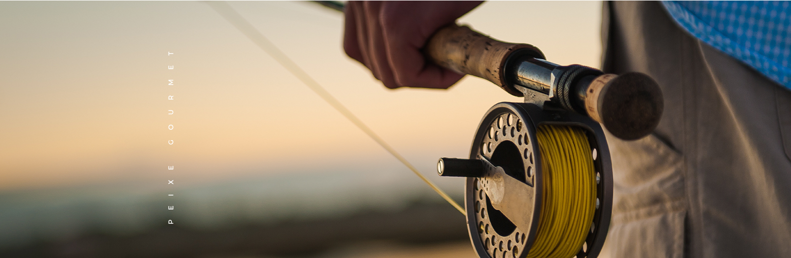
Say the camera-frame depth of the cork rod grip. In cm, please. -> 41.2 centimeters
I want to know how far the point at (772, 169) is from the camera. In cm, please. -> 38.1 centimeters
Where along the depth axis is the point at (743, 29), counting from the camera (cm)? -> 38.6 centimeters
